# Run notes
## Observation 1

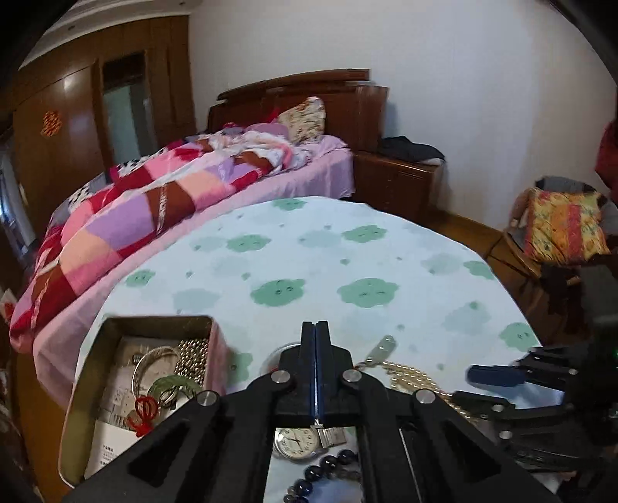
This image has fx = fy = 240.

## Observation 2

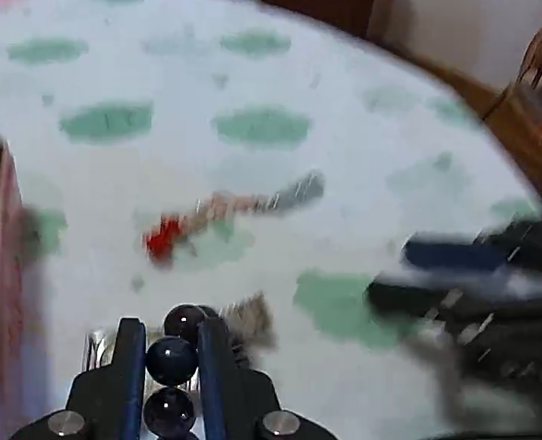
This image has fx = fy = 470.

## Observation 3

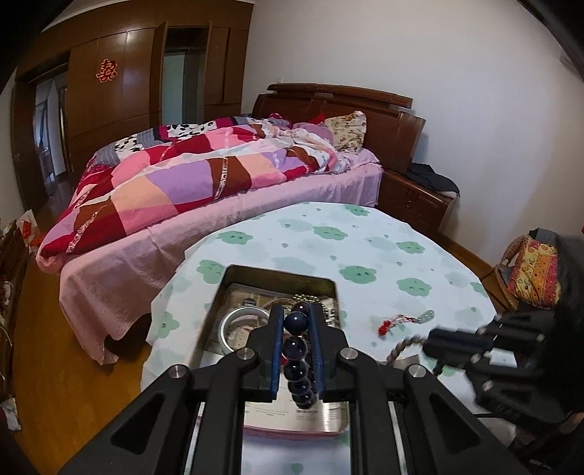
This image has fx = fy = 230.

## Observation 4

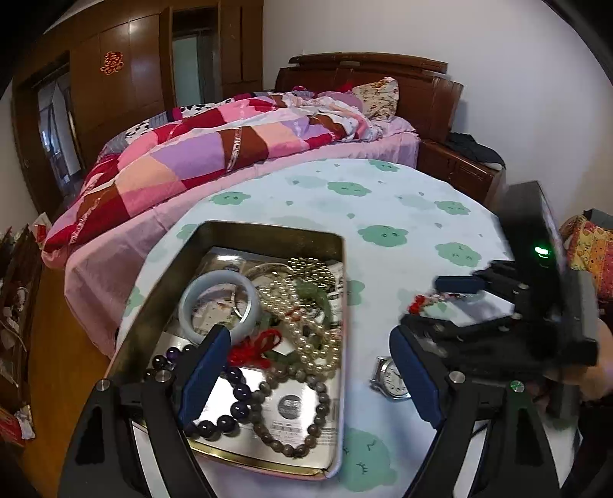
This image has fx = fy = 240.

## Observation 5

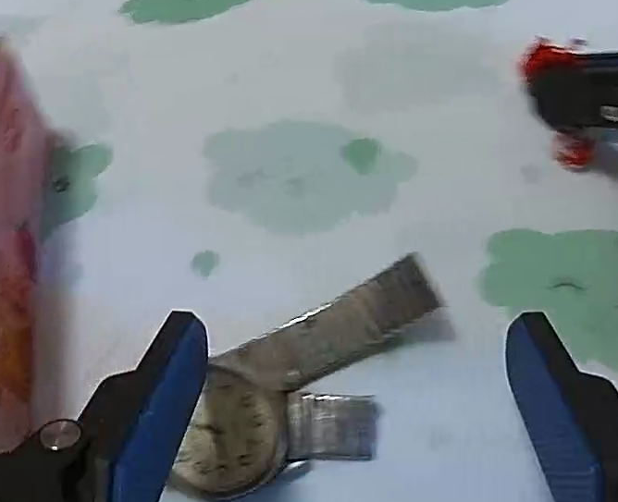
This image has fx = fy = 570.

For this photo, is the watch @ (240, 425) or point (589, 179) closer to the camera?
The watch @ (240, 425).
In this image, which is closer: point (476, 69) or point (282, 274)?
Point (282, 274).
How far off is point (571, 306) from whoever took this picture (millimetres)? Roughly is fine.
145 millimetres.
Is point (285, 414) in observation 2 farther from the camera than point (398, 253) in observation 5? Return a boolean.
False
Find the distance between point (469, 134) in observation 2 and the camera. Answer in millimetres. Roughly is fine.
359 millimetres.
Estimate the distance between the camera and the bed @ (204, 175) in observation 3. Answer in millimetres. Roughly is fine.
795 millimetres.
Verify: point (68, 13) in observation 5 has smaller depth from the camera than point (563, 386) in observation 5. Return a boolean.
False
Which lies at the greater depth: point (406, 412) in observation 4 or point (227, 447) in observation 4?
Point (406, 412) in observation 4.
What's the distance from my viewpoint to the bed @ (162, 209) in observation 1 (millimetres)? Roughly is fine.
716 millimetres.
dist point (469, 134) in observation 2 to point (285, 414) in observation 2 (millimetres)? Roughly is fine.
337 millimetres.
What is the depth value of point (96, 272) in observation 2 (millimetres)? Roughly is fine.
222 millimetres.
